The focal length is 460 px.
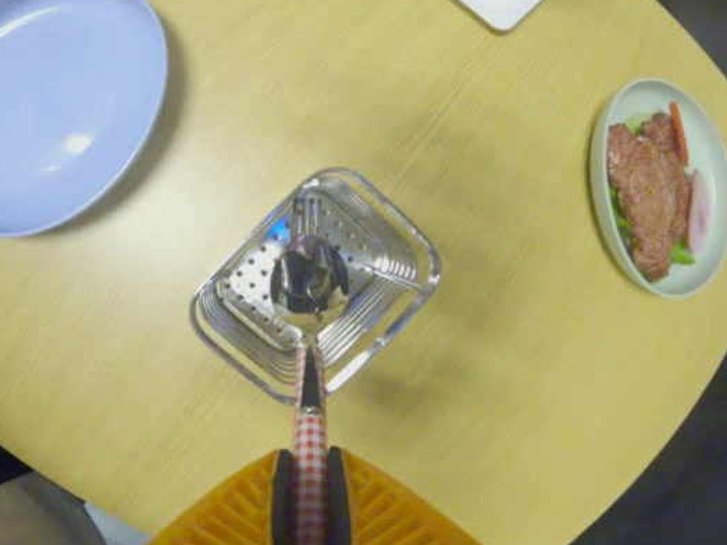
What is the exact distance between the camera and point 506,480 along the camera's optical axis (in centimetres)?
34.9

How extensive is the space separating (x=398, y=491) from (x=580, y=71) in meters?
0.378

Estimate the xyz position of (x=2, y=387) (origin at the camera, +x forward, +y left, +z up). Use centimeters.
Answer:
(26.1, 27.8, -10.3)

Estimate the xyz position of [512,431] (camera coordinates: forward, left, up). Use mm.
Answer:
(345, -127, -150)

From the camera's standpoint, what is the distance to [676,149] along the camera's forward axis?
309mm

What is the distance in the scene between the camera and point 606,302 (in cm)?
34.3

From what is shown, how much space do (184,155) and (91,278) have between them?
4.64 inches

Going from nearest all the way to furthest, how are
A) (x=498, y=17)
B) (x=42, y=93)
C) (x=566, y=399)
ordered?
(x=42, y=93)
(x=498, y=17)
(x=566, y=399)

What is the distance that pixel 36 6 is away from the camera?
212 millimetres

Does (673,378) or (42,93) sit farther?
(673,378)

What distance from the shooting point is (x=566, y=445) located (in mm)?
357

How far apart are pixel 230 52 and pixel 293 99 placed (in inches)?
2.47

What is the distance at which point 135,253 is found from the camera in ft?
0.919

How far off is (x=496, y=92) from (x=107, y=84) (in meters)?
0.281

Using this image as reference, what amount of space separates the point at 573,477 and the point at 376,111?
1.333 ft

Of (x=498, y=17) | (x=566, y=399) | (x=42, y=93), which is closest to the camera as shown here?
(x=42, y=93)

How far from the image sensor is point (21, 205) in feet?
0.803

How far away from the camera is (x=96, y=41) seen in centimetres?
24.1

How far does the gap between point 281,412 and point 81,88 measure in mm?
302

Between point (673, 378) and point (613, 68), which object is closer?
point (613, 68)

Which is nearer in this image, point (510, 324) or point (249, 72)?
point (249, 72)

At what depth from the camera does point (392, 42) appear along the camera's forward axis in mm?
293

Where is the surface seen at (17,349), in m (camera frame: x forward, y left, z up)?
(0.264, 0.256, -0.066)
